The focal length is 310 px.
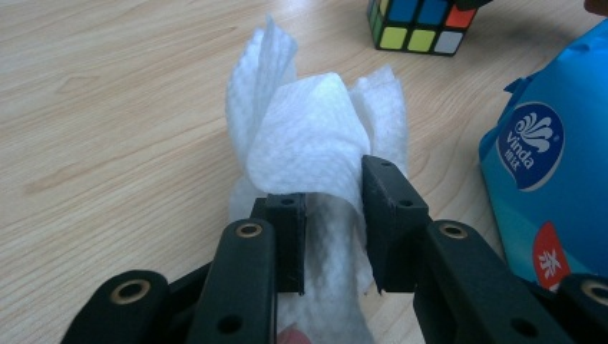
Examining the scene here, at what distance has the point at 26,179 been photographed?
0.416ft

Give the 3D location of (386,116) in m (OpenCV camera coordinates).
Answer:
(0.028, -0.019, 0.108)

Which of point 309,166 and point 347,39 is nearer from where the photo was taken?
point 309,166

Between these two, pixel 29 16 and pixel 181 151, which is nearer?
pixel 181 151

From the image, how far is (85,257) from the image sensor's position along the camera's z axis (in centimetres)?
11.0

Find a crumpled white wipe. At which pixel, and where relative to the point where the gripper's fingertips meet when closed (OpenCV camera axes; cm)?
(309, 135), offset (-0.8, -1.8, -2.5)

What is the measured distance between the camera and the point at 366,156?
0.313 ft

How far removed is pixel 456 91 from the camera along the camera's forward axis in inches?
7.49

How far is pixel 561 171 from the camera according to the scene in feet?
0.31

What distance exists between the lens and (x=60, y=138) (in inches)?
5.56

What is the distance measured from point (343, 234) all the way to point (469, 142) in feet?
0.37

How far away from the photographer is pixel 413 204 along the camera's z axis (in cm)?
7.2

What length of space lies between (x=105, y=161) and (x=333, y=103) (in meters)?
0.11

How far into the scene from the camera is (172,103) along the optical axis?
162 millimetres

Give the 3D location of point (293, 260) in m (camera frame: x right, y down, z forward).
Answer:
(-0.003, 0.021, 0.074)

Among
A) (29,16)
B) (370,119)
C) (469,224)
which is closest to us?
(370,119)

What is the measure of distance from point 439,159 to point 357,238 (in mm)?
85
